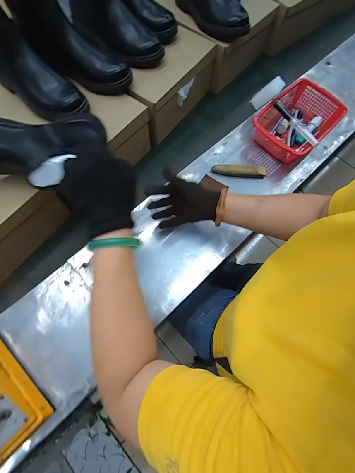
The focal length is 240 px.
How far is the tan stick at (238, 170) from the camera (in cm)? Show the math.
Edges: (211, 168), (266, 172)
Physical size ≈ 13.7 cm
Apparent size = √((266 - 211)² + (172 - 168)²) = 55 px
Depth = focal length × physical size / apparent size = 240 × 13.7 / 55 = 59.8 cm
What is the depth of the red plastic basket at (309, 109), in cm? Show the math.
Edges: (326, 89), (265, 151)
Physical size ≈ 22.4 cm
Apparent size = √((326 - 265)² + (151 - 89)²) = 87 px
Depth = focal length × physical size / apparent size = 240 × 22.4 / 87 = 61.8 cm
